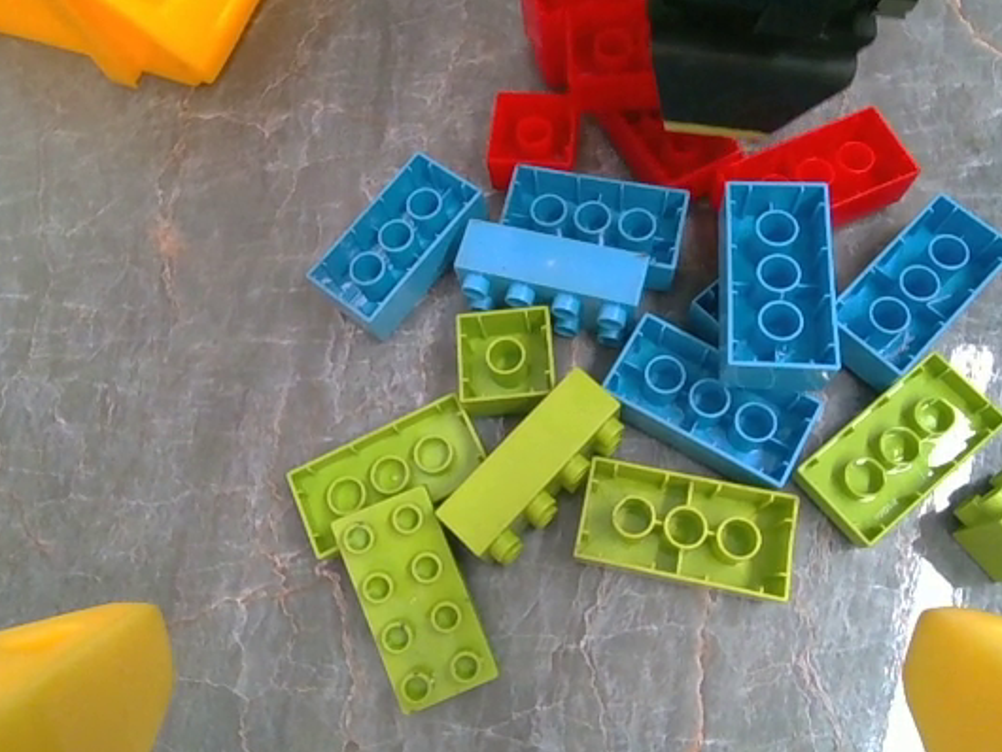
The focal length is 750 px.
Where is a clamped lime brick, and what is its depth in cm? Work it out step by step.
Pixel: (541, 458)
Edges: (465, 545), (608, 395)
Size in pixels = √((608 - 465)² + (545 - 395)²) = 207 px
Actual size ≈ 6.3 cm
Depth = focal length × actual size / size in pixels = 750 × 6.3 / 207 = 22.8 cm
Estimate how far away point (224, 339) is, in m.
0.285
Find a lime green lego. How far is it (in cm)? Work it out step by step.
Pixel: (932, 420)
Edges: (866, 410), (935, 486)
Size in pixels = √((935 - 866)² + (486 - 410)²) = 103 px
Actual size ≈ 3.2 cm
Depth = focal length × actual size / size in pixels = 750 × 3.2 / 103 = 23.3 cm
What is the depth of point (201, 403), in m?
0.277
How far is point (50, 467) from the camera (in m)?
0.273
